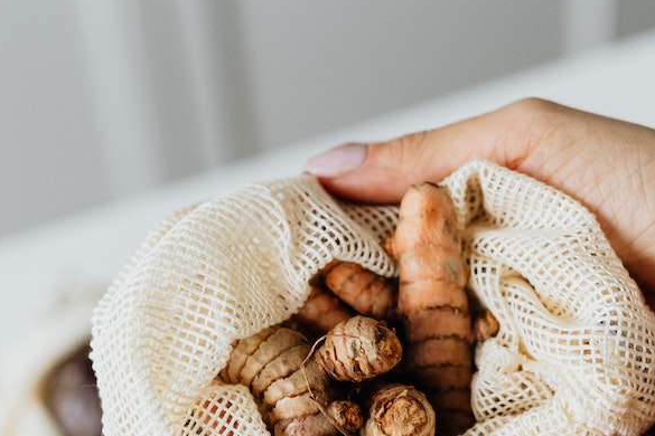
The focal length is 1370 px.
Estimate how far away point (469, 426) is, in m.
0.36
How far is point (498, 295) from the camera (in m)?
0.35
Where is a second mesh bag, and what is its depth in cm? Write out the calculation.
Pixel: (264, 278)
Edge pixels: (101, 403), (647, 307)
Size in the image = √((647 - 101)² + (403 - 307)²) = 554 px
Real size ≈ 13.4 cm
Depth = focal length × real size / size in the image = 1370 × 13.4 / 554 = 33.1 cm
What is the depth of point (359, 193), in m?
0.38
